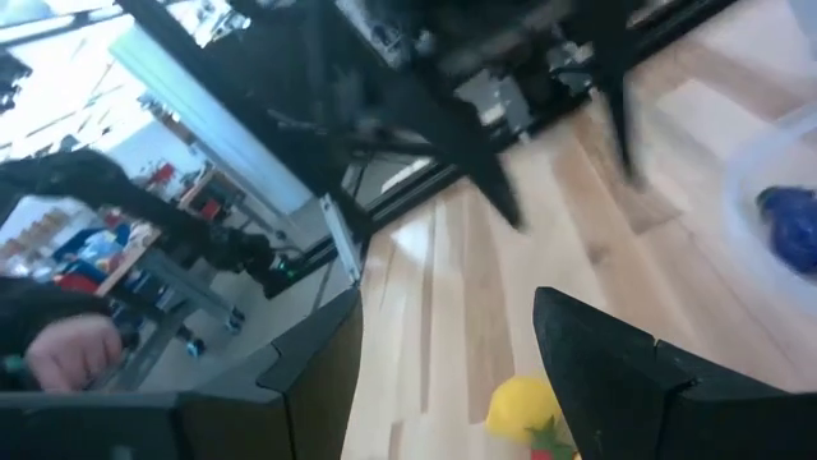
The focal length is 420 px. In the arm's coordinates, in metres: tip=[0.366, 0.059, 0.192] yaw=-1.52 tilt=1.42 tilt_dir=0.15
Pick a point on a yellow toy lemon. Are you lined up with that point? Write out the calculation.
Yellow toy lemon: at (524, 409)
Spot straight below the gripper: below the image
Gap right in the image ≈ -0.046 m
Gap up in the image ≈ 0.090 m
Image right, in the arm's axes = (cos(yaw), sin(yaw)) = (cos(-1.52), sin(-1.52)) = (0.051, -0.999)
Image up, in the arm's axes = (-sin(yaw), cos(yaw)) = (0.999, 0.051)
Move = gap right × image right + gap up × image up = -0.046 × (0.051, -0.999) + 0.090 × (0.999, 0.051) = (0.088, 0.051) m
Target = tip + move = (0.366, 0.059) + (0.088, 0.051) = (0.454, 0.110) m
Length of the move = √(0.088² + 0.051²) = 0.102 m
Lined up (within 0.02 m)? 0.102 ≥ 0.02, so no
